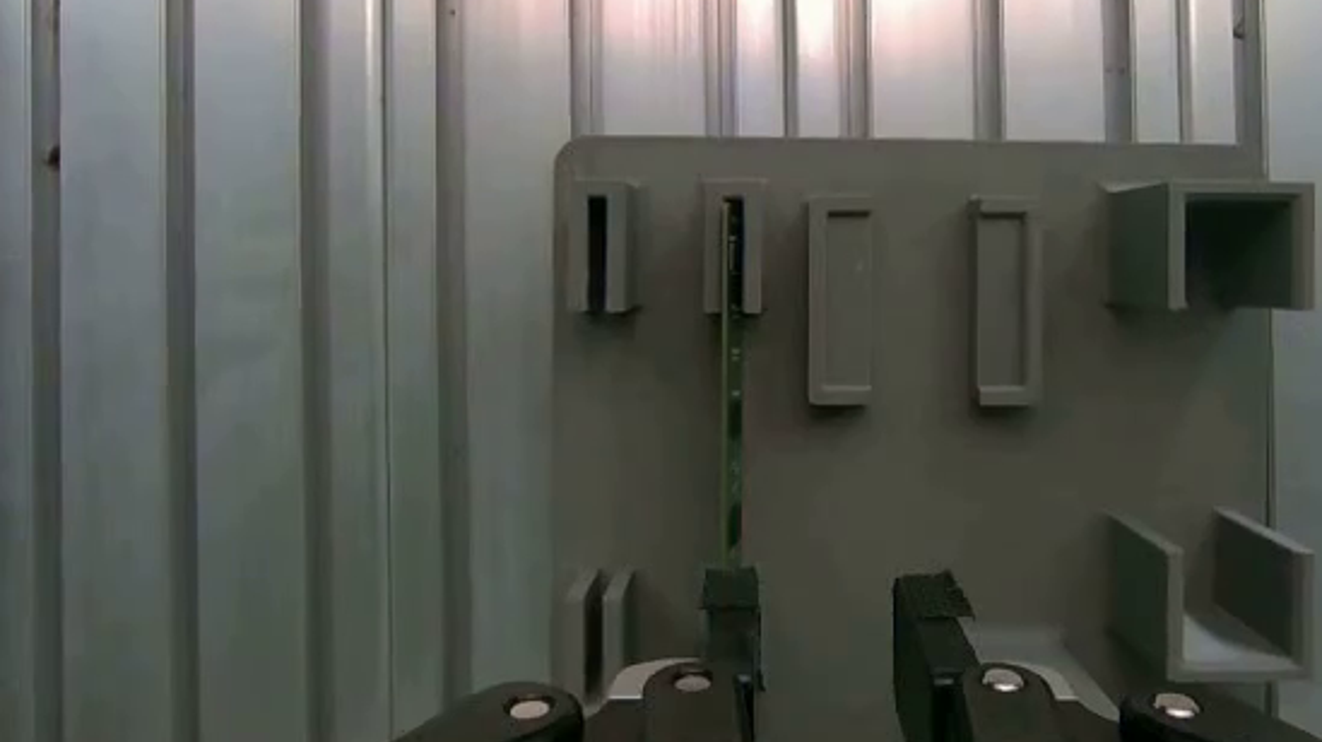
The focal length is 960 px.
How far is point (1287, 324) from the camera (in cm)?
28.4
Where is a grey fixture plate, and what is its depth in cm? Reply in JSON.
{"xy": [1060, 499], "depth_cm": 27.4}
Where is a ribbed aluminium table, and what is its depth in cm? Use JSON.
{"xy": [290, 374], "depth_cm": 27.8}
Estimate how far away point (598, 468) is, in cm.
27.2
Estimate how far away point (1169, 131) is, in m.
0.284
